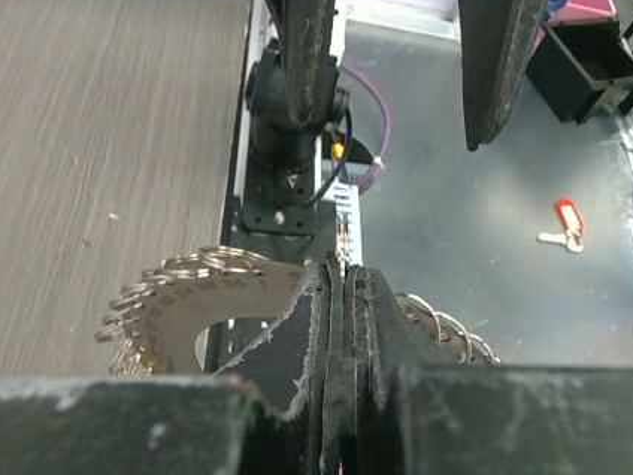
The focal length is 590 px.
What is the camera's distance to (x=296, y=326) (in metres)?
0.10

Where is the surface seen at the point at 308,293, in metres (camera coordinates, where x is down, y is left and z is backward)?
(0.011, 0.001, -0.116)

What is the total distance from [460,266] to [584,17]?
441mm

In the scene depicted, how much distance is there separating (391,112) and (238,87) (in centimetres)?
18.2

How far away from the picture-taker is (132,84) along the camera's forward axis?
0.63 meters

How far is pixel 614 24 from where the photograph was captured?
2.521 feet

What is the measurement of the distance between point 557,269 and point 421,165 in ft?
0.61

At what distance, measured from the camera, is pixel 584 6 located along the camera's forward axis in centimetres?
81.6

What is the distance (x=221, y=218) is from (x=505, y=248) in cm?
29.6

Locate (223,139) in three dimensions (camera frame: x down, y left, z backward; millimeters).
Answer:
(-103, 97, -618)

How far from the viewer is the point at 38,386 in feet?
0.12

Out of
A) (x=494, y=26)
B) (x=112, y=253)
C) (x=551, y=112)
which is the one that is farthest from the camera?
(x=551, y=112)

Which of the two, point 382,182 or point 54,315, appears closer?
point 54,315

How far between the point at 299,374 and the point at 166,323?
114mm

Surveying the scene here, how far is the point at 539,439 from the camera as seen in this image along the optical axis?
0.03 meters

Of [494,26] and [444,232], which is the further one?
[444,232]

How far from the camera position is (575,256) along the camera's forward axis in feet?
2.06

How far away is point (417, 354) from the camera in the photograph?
8.5 cm

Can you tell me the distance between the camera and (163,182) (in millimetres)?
575

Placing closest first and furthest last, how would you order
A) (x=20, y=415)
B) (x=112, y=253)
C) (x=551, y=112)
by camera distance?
1. (x=20, y=415)
2. (x=112, y=253)
3. (x=551, y=112)

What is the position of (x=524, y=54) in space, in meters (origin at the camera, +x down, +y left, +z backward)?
(-0.042, -0.048, -0.129)

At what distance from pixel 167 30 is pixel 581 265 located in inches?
21.40

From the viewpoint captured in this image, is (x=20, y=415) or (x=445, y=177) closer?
(x=20, y=415)
